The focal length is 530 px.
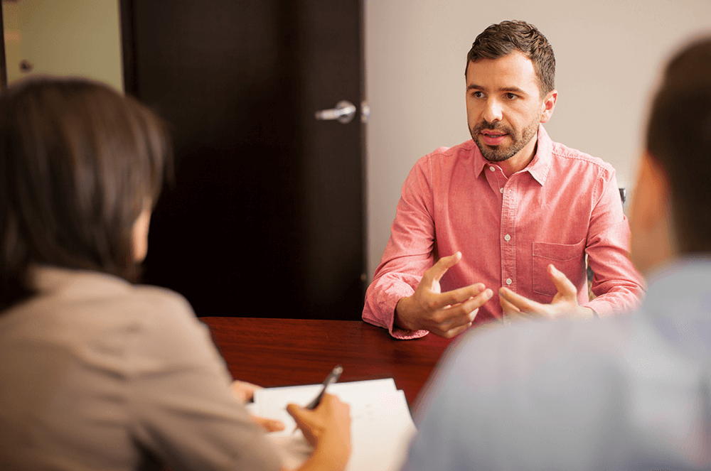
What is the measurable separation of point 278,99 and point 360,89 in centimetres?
37

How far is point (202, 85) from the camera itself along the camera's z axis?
231cm

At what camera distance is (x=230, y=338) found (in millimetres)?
1094

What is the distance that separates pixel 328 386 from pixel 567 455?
0.56 metres

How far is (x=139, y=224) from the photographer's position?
618 millimetres

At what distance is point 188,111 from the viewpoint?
2.34 meters

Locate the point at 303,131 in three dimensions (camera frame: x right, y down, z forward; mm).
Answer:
(-219, -435, 2213)

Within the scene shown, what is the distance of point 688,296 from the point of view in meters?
0.36

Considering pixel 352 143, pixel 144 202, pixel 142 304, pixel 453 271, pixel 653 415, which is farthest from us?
pixel 352 143

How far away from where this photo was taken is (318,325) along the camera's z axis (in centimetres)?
115

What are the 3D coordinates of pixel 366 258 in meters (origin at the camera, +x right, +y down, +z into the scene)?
(0.05, 0.10, 2.35)

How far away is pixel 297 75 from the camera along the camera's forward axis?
2.19m

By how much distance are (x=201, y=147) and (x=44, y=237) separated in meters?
1.90

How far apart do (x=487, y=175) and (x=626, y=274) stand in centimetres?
48

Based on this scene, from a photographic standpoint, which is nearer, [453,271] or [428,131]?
[453,271]

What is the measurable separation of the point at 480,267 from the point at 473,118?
0.44m

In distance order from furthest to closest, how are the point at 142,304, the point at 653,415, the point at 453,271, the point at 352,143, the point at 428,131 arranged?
the point at 428,131 > the point at 352,143 > the point at 453,271 > the point at 142,304 > the point at 653,415

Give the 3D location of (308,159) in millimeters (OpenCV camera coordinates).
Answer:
(-200, -322, 2230)

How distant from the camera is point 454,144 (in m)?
2.59

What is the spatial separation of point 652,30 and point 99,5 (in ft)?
8.36

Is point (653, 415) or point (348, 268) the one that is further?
point (348, 268)

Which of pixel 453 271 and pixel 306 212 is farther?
pixel 306 212

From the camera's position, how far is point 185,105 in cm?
234
